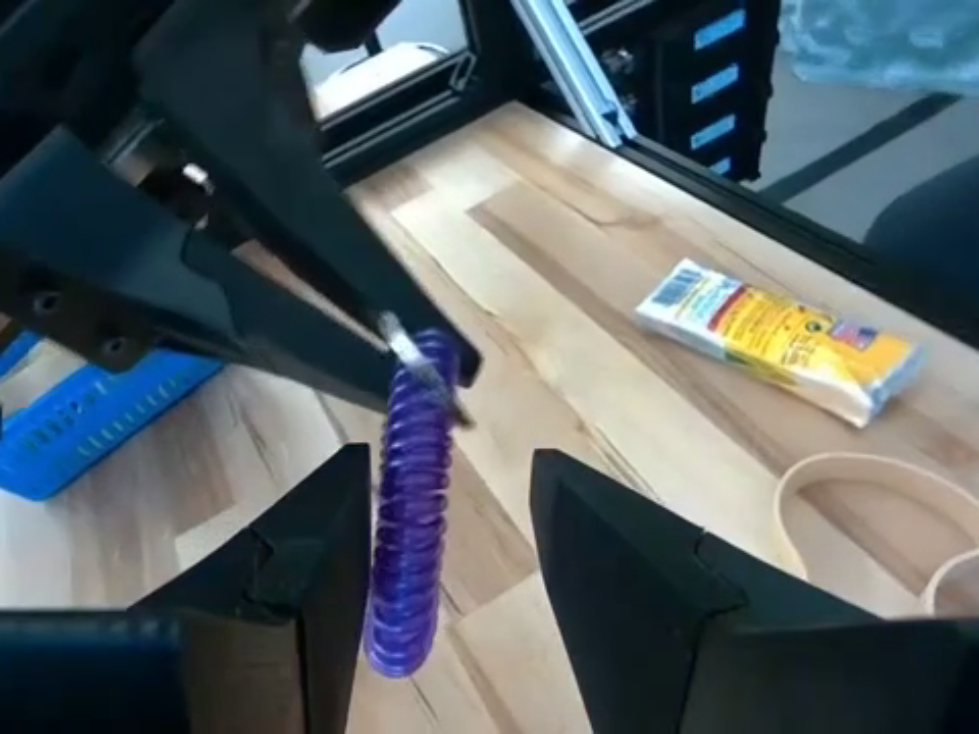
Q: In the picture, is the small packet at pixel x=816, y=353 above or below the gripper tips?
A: Above
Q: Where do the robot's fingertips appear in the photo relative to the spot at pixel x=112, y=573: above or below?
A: Above
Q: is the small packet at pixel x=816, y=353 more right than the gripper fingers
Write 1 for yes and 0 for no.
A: 1
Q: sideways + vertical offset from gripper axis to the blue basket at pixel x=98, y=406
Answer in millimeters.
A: Left: 155 mm, down: 71 mm
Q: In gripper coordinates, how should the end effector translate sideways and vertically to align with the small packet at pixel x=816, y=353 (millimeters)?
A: Right: 146 mm, down: 21 mm
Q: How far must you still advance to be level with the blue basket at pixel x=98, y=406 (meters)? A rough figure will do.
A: 0.20 m
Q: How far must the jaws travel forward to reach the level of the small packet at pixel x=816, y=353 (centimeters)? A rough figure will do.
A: 13 cm
